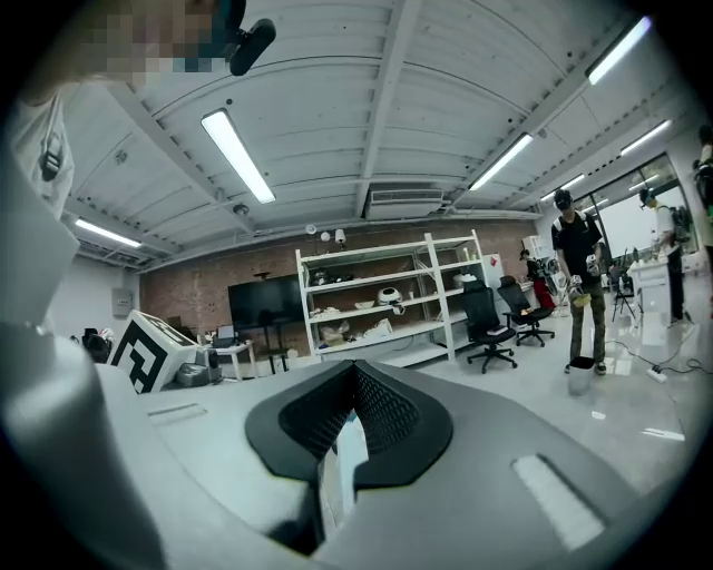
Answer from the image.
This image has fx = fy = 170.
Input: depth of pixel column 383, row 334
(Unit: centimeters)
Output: 224
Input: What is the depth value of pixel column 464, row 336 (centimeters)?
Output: 253
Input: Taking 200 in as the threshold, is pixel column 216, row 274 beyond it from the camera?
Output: No.
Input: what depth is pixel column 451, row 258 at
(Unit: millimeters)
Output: 3131
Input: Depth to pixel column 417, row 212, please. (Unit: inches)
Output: 114
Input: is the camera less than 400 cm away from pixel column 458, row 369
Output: Yes.
